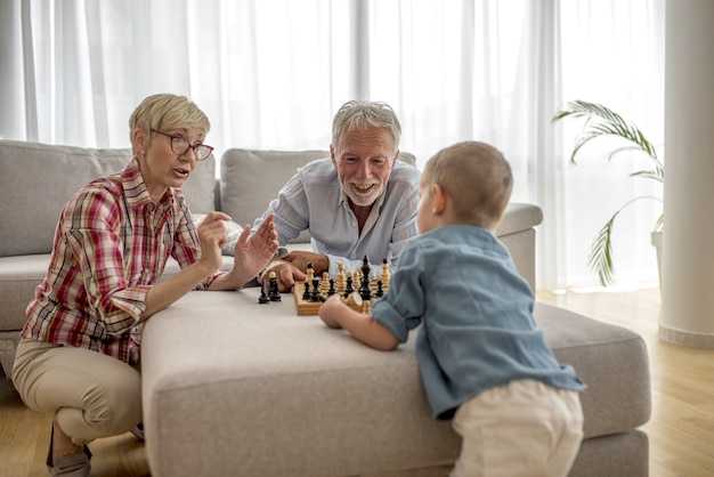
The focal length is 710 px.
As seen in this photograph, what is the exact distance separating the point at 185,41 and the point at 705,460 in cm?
337

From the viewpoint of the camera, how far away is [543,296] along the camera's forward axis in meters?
4.77

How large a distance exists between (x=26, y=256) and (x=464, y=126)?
9.39 ft

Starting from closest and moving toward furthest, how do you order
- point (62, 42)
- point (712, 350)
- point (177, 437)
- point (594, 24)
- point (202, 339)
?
point (177, 437) < point (202, 339) < point (712, 350) < point (62, 42) < point (594, 24)

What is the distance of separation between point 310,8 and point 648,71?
102 inches

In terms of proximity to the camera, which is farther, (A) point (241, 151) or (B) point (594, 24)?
(B) point (594, 24)

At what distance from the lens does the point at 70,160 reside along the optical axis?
11.2ft

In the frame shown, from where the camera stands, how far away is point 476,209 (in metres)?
1.42

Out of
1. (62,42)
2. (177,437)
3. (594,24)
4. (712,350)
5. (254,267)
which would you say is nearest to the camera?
(177,437)

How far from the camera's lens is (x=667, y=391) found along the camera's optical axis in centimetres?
265

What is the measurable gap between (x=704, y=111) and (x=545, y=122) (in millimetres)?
1714

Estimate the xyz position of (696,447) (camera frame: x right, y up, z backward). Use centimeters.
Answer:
(101, -62, -210)

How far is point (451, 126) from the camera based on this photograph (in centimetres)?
481

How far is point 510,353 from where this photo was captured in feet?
4.18

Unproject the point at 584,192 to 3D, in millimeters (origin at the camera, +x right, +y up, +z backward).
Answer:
(1666, 338, -5172)

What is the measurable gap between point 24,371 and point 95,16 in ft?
8.93

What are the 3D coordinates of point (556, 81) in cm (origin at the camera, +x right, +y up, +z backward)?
(140, 110, -496)

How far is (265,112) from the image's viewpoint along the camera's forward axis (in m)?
4.32

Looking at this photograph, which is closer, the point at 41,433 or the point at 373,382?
the point at 373,382

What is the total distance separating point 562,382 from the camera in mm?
1285

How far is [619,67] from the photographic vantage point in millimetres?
5145

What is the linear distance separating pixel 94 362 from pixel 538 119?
12.9 ft

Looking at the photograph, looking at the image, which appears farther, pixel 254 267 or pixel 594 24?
pixel 594 24
